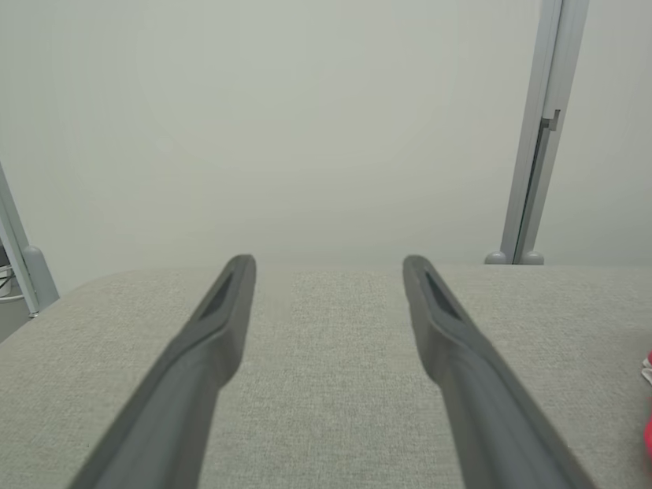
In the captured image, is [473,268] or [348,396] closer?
[348,396]

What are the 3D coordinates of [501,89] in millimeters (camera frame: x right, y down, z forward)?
(286, -252, 610)

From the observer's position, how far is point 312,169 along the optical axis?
27.71 inches

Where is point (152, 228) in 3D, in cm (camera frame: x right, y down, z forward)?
(-35.1, -3.2, 79.7)

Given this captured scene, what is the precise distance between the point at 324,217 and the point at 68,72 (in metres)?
0.513

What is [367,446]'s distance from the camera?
235mm

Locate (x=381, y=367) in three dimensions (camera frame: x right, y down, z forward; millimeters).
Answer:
(43, 94, 293)

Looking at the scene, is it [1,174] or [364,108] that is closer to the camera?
[364,108]

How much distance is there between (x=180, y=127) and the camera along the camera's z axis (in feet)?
2.280

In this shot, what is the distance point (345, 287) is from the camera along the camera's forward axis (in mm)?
409

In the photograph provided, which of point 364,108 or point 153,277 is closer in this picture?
point 153,277

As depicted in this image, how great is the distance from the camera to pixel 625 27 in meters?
0.553

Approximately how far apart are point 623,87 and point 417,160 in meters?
0.344

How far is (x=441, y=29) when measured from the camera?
1.909ft

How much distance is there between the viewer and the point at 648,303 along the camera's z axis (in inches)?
13.57

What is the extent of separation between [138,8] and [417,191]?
55.2 centimetres

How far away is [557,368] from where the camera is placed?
0.278 m

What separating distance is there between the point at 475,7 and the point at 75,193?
0.797m

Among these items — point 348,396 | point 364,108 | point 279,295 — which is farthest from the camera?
point 364,108

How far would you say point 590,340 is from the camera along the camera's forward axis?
302 millimetres

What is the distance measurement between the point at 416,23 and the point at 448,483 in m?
0.607

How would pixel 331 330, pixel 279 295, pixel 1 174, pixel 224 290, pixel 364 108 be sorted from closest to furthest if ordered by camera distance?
pixel 224 290 → pixel 331 330 → pixel 279 295 → pixel 364 108 → pixel 1 174

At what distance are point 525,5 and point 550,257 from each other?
446 millimetres
